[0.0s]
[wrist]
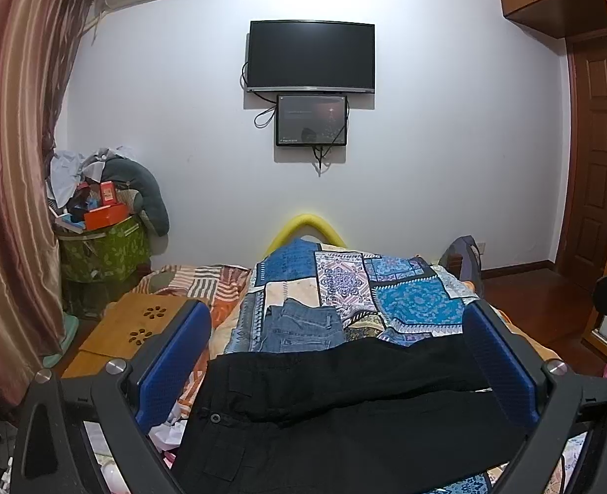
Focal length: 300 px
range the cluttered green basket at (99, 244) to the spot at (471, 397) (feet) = 5.4
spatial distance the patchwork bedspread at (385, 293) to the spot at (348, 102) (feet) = 3.9
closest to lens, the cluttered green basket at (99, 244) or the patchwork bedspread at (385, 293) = patchwork bedspread
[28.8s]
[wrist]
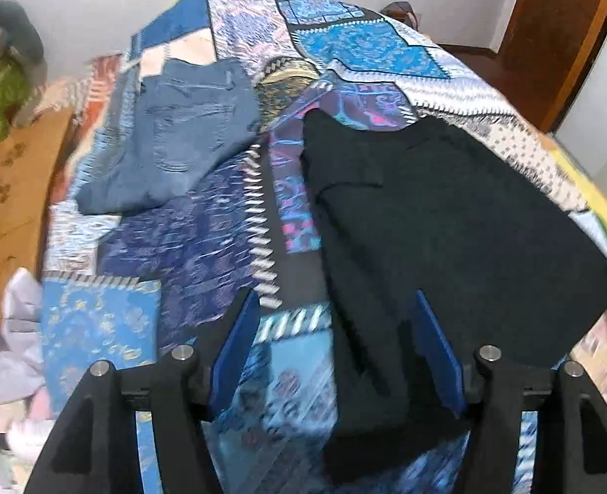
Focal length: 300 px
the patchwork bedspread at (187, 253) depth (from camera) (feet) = 0.8
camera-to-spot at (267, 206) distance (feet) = 0.8
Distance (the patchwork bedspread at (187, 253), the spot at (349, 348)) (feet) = 0.5
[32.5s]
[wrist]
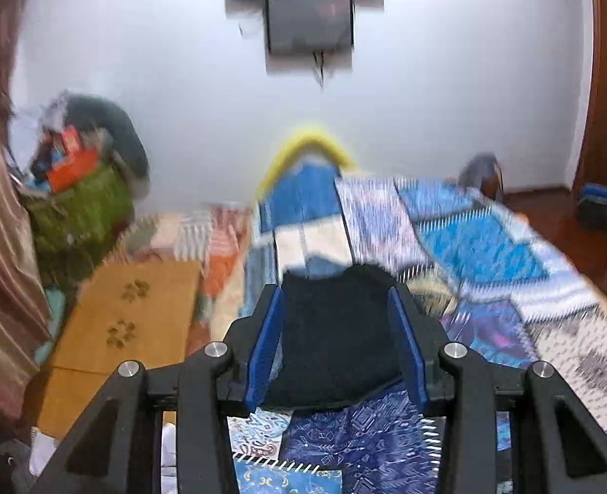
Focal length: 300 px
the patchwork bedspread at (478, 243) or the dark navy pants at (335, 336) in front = dark navy pants
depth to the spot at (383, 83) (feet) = 4.4
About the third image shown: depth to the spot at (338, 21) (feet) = 3.5
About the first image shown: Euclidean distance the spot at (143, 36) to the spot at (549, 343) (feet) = 10.1
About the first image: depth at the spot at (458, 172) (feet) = 5.8
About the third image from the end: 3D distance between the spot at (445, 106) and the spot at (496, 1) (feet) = 3.5
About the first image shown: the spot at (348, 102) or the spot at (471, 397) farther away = spot at (348, 102)
